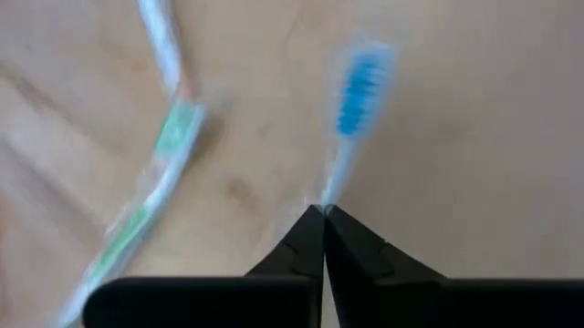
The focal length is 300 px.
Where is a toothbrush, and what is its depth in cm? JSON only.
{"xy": [371, 67], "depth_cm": 12.2}
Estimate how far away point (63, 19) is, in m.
0.19
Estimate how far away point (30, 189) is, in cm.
22.6
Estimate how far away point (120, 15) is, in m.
0.17
